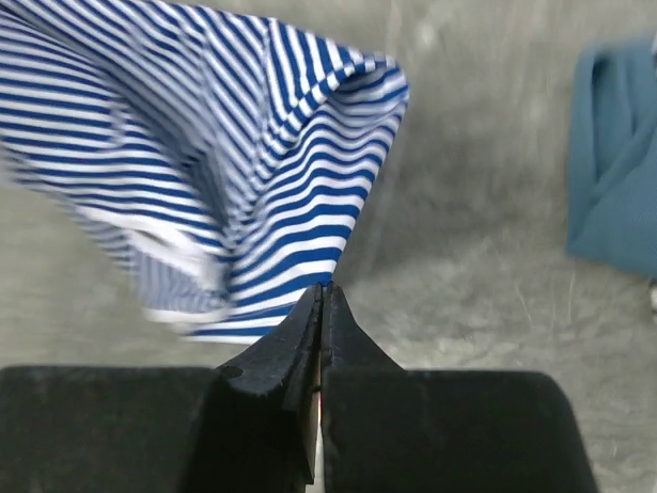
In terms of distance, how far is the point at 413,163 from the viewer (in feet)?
1.051

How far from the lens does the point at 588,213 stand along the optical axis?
25.3 centimetres

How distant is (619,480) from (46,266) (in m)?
0.544

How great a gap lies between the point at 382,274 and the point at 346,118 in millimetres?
145

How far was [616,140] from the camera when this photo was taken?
25.9cm

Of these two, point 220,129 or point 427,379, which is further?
point 220,129

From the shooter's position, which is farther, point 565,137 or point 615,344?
point 565,137

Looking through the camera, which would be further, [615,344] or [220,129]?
[615,344]

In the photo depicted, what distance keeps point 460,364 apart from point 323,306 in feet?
0.692

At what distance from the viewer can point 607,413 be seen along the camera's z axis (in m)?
0.262

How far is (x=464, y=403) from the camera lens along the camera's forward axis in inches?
1.25

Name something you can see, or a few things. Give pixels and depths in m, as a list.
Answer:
- striped cloth (235,172): 0.233 m
- teal cloth (625,172): 0.246 m

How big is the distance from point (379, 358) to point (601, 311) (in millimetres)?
249

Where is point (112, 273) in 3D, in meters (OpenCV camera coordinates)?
(-0.216, 0.027, 0.423)

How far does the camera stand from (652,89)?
250 millimetres

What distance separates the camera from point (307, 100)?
21.6 cm

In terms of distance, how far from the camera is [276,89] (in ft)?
0.738

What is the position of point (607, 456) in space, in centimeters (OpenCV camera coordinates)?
(17.8, 13.4, 26.0)
